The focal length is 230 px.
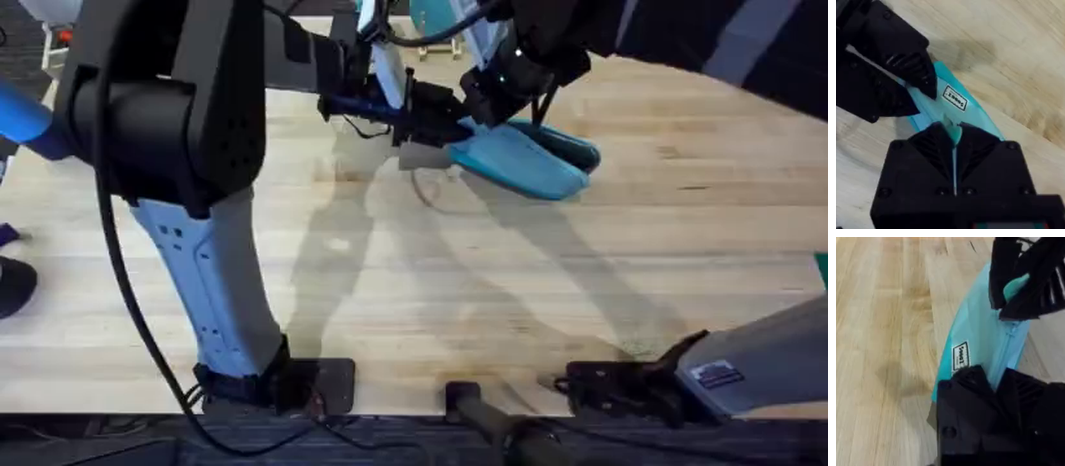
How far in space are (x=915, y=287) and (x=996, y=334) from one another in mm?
241

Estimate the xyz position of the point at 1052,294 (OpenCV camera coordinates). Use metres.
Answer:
(0.061, -0.034, 0.145)

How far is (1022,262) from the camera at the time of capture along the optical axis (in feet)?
0.507

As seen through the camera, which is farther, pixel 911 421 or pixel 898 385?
pixel 898 385

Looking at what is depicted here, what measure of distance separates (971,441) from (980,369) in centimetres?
6.4

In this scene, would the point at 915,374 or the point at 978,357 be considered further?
the point at 915,374

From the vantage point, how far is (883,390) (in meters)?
0.255

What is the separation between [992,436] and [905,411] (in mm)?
151

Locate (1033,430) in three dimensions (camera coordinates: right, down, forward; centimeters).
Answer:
(4.6, 4.3, 13.1)

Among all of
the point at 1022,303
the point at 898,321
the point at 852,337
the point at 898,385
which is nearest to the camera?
the point at 1022,303

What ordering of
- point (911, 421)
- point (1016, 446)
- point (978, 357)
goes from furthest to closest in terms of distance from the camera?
point (911, 421)
point (978, 357)
point (1016, 446)

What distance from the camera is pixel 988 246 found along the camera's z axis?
0.514 m

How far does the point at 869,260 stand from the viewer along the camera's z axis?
432 millimetres

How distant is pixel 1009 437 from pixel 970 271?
0.379 meters

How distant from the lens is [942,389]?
157 mm

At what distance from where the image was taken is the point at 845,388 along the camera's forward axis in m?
0.251

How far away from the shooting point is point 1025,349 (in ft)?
1.048

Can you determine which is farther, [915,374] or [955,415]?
[915,374]

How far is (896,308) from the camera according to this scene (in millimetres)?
350

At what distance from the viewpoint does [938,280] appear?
0.409 m

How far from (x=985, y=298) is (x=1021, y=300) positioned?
0.181 feet

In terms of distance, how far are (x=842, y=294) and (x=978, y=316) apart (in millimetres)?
253

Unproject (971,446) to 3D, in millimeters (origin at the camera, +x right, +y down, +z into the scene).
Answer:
(10, 49, 120)
